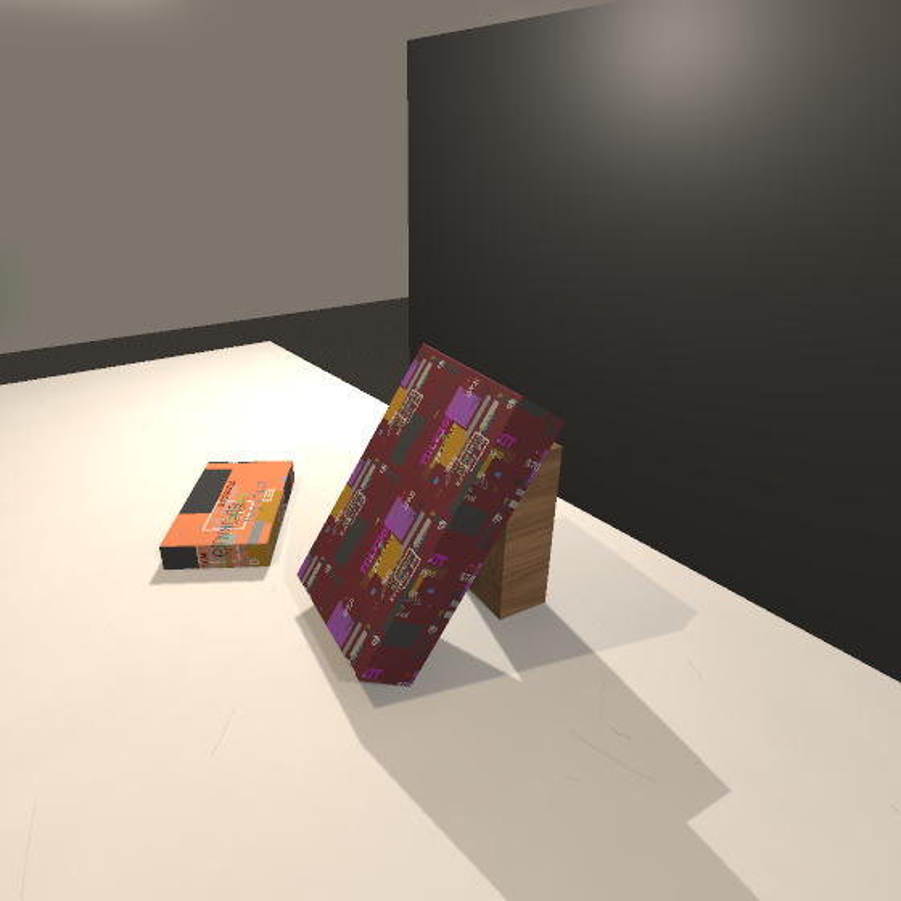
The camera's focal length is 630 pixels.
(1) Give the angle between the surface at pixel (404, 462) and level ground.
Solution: ~57 degrees
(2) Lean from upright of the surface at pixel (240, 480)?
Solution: ~90 degrees
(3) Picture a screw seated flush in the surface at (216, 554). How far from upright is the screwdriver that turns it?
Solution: ~89 degrees
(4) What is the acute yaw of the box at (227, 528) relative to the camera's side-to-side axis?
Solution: ~85 degrees
